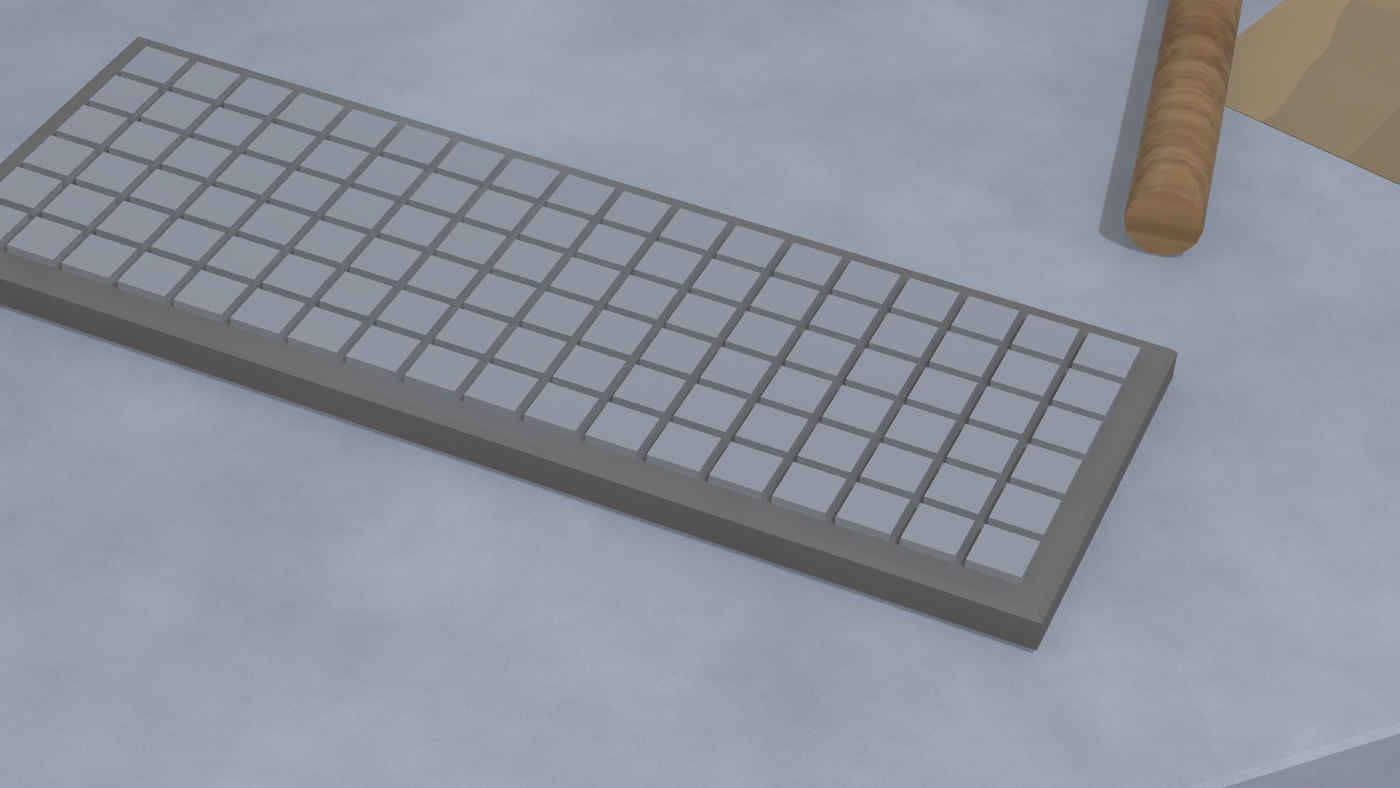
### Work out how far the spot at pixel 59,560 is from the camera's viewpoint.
83.4 centimeters or so.

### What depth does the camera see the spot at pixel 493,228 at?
Somewhere near 93.4 centimeters.

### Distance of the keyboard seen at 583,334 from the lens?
Close to 90.0 centimeters.

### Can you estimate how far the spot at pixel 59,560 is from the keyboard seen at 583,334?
About 16.8 centimeters, straight-line.

